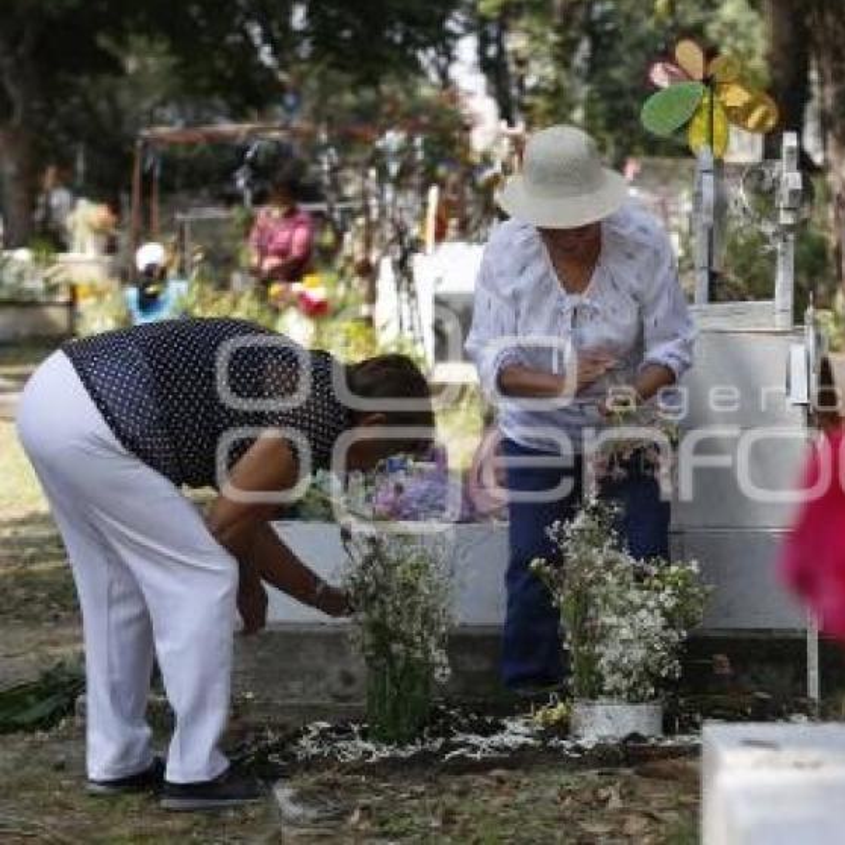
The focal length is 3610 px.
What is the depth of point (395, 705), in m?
9.991
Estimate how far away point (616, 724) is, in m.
9.966
